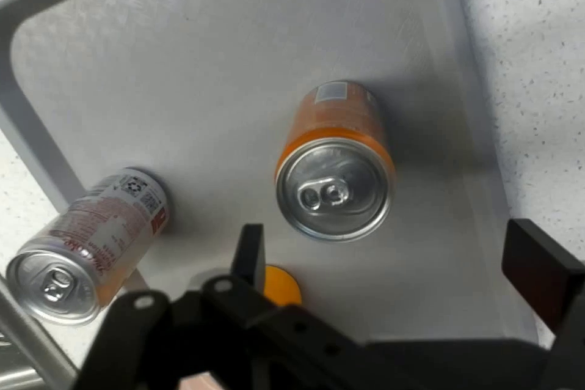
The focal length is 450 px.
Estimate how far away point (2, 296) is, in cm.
40.0
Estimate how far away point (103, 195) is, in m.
0.29
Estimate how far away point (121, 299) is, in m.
0.11
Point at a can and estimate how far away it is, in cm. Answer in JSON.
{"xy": [69, 268], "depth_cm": 23.9}
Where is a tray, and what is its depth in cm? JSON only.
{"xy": [148, 70], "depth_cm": 29.5}
